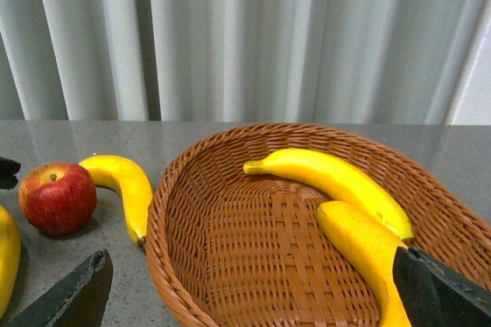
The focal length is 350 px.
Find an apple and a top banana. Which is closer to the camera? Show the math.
Apple: at (57, 191), depth ~ 33.0 cm
Top banana: at (319, 170), depth ~ 38.7 cm
Comparison: 33.0 < 38.7
Closer to the camera: apple
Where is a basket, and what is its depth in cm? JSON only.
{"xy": [245, 270], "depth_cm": 29.9}
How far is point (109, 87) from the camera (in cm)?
65.3
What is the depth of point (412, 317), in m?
0.09
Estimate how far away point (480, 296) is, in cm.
7.5
